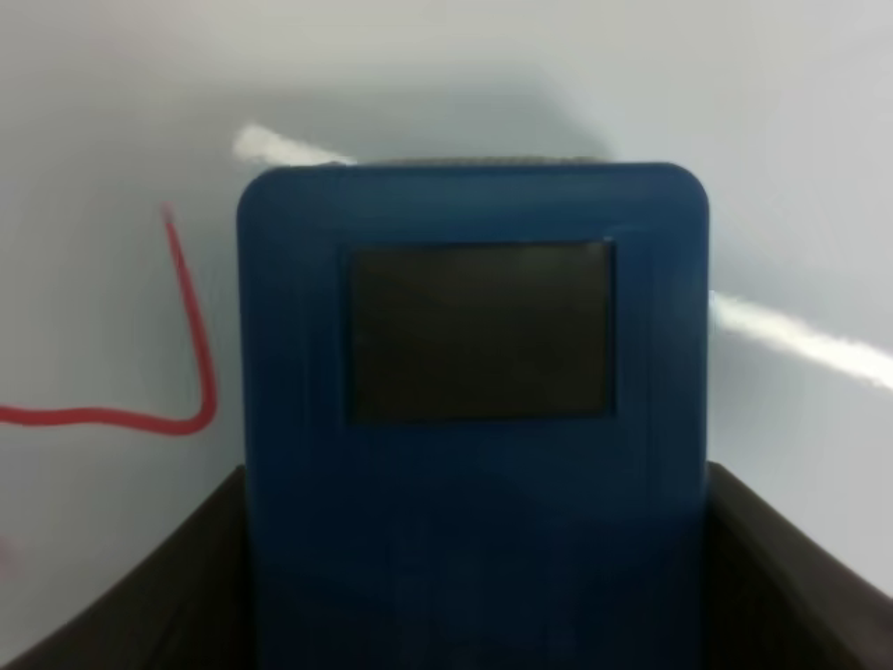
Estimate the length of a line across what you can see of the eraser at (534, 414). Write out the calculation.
True size ≈ 5.2 cm
Edge pixels: (246, 414), (705, 414)
Size in the image = 705 − 246 = 459 px
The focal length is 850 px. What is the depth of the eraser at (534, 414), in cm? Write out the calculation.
Distance = focal length × true size / size in the image = 850 × 5.2 / 459 = 9.6 cm
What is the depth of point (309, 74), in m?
0.145
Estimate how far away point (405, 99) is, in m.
0.146
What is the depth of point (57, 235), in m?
0.143
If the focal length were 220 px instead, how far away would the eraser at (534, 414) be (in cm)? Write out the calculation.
Distance = focal length × true size / size in the image = 220 × 5.2 / 459 = 2.5 cm
